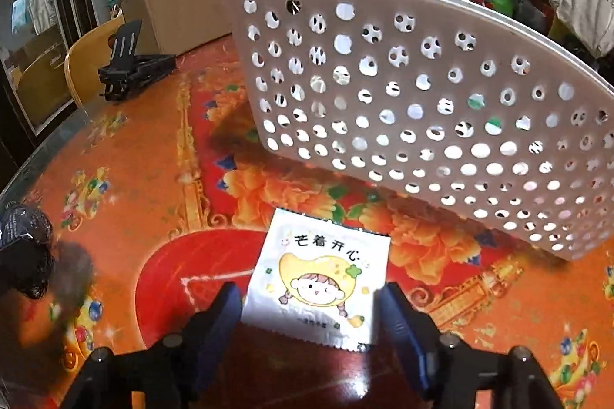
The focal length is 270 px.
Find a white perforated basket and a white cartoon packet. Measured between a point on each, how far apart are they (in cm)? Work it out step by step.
White perforated basket: at (416, 91), depth ≈ 9.5 cm
White cartoon packet: at (317, 278), depth ≈ 13.3 cm
Gap in the image plane ≈ 9.1 cm
Depth gap = 13.3 − 9.5 = 3.8 cm
Total distance = √(gap in the image plane² + depth gap²) = √(9.1² + 3.8²) = 9.9 cm
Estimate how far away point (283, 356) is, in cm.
11.4
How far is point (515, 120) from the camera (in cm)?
8.0
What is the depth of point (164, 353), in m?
0.067
